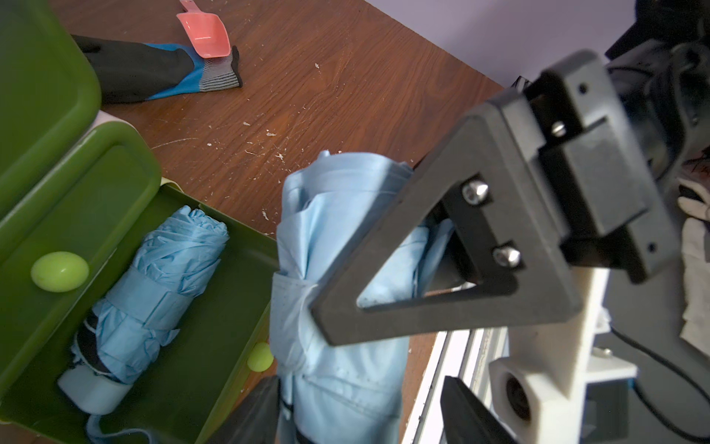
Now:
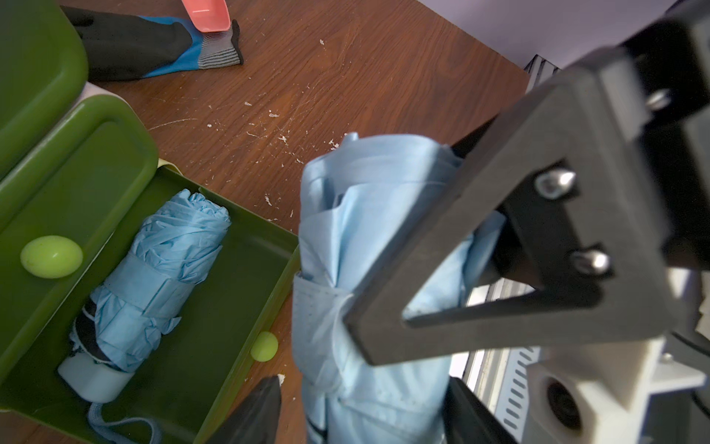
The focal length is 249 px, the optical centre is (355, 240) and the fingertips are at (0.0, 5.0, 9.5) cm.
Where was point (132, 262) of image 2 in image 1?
[134, 275]
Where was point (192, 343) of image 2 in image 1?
[189, 355]
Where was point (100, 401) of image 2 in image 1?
[99, 412]
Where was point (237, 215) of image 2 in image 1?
[235, 230]
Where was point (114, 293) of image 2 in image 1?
[115, 306]
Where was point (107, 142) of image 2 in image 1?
[115, 164]
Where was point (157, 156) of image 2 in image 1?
[160, 175]
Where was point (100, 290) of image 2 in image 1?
[102, 303]
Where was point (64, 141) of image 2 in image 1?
[77, 164]
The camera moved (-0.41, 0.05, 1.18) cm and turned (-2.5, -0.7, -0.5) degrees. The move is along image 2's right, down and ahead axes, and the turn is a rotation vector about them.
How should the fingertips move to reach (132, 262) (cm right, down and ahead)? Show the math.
Match in image 1: (134, 275)
Lens distortion: small
With the camera's turn undone = (134, 275) rotated by (2.5, 0.7, 0.5) degrees = (140, 262)
Parallax in x = 140 - 132 = 8 px, too small to triangulate
Estimated depth ≈ 19.9 cm
Right of the camera ≈ -17.8 cm
Down from the camera ≈ 1.5 cm
Offset = (right, down, depth) - fingertips = (-17.8, 1.5, 19.9) - (0.0, 5.0, 9.5) = (-17.8, -3.5, 10.4) cm
Would closing now pinch that exact spot? no
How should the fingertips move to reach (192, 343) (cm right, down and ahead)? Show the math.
Match in image 1: (189, 355)
Lens distortion: small
With the camera's turn undone = (189, 355) rotated by (2.5, 0.7, 0.5) degrees = (195, 340)
Parallax in x = 195 - 192 = 3 px, too small to triangulate
Estimated depth ≈ 24.0 cm
Right of the camera ≈ -15.8 cm
Down from the camera ≈ 9.2 cm
Offset = (right, down, depth) - fingertips = (-15.8, 9.2, 24.0) - (0.0, 5.0, 9.5) = (-15.8, 4.2, 14.5) cm
Would closing now pinch that exact spot? no
